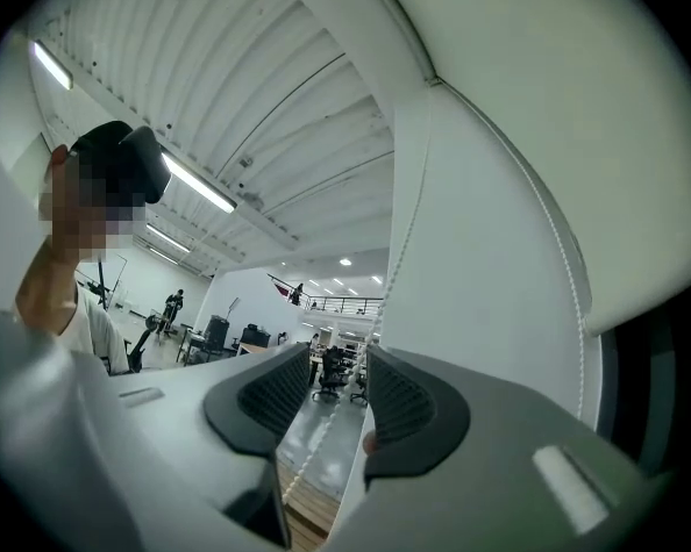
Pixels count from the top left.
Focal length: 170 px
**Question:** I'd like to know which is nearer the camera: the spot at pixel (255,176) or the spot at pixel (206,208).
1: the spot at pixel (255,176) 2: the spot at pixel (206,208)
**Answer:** 1

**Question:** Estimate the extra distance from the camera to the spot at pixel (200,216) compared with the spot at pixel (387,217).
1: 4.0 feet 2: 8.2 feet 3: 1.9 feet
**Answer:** 3

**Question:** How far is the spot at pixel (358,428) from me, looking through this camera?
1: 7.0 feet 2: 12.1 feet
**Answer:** 1

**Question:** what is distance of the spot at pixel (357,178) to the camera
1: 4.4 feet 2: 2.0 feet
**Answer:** 1

